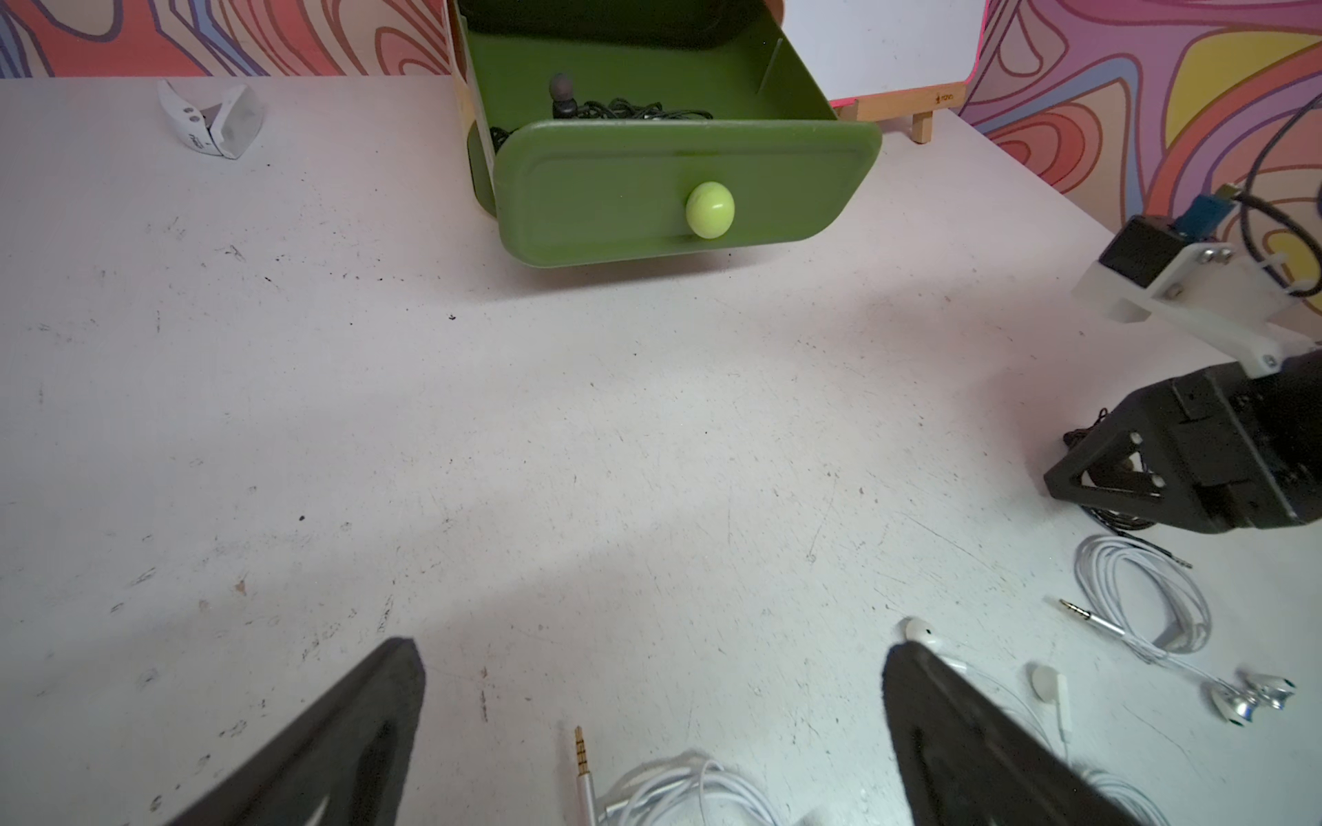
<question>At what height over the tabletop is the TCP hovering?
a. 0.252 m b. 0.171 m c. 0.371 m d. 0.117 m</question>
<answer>d</answer>
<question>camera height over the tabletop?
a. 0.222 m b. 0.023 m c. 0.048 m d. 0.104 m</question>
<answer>a</answer>
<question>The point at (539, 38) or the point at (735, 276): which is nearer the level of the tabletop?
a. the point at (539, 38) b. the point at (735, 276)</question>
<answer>b</answer>
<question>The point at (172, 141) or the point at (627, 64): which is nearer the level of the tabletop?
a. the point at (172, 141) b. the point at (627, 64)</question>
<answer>a</answer>
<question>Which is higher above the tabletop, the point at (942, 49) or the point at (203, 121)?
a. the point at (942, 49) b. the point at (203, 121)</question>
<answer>a</answer>
